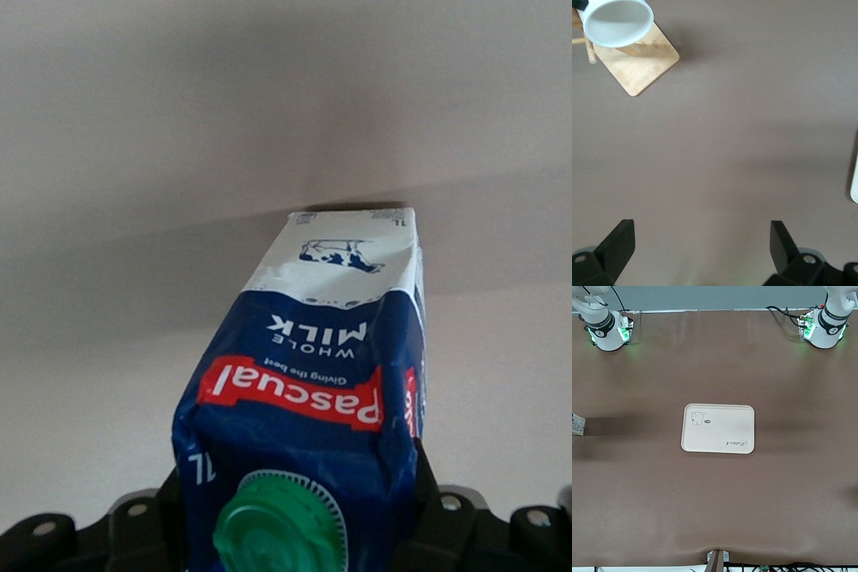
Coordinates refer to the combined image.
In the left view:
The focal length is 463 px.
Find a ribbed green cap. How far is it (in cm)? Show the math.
Position in the image: (280, 523)
Endpoints: (217, 521), (343, 521)
Size in pixels = 343 − 217 = 126 px
Real size ≈ 3.0 cm
Depth = focal length × real size / size in pixels = 463 × 3.0 / 126 = 11.0 cm
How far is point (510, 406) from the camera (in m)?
0.380
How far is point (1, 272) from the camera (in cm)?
32.2
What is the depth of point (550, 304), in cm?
31.9
